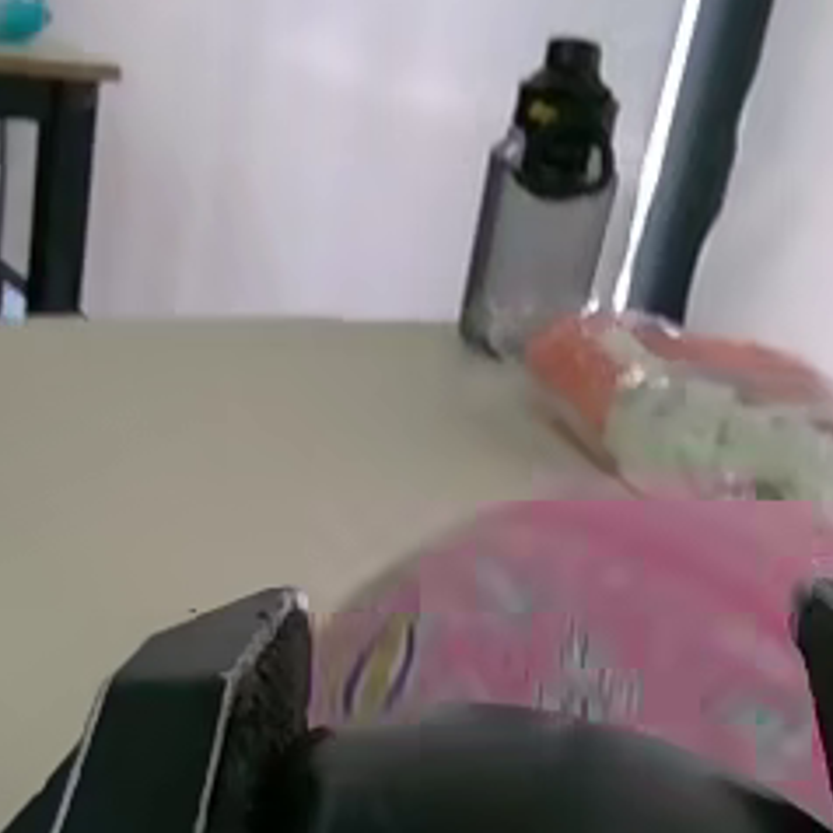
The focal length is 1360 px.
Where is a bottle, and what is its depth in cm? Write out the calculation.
Position in the image: (547, 187)
Opposite edges: (520, 352), (577, 39)
Size in pixels = √((577 − 520)² + (352 − 39)²) = 318 px
Actual size ≈ 21.1 cm
Depth = focal length × actual size ÷ size in pixels = 1360 × 21.1 ÷ 318 = 90.2 cm
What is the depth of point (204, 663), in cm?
7.8
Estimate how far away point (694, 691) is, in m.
0.21
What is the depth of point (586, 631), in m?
0.22
